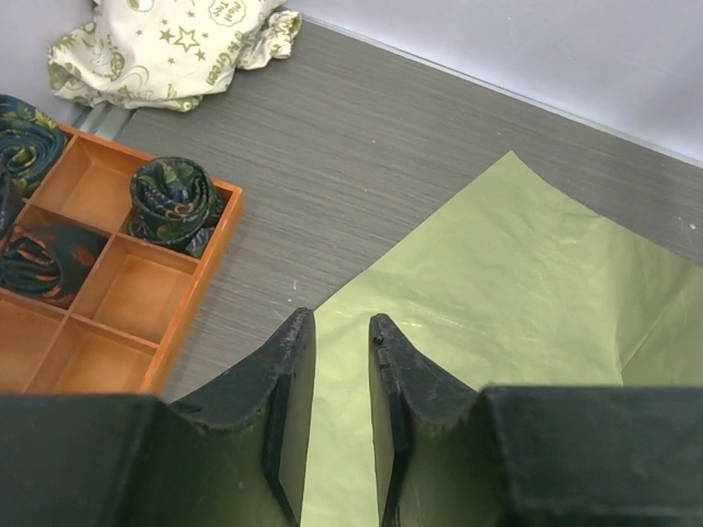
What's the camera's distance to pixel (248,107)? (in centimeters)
57.0 cm.
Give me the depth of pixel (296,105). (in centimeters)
58.3 cm.
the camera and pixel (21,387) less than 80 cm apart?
Yes.
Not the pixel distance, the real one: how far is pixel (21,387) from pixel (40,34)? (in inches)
14.1 in.
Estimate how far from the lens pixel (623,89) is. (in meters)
0.625 m.
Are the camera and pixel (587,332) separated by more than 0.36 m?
Yes.
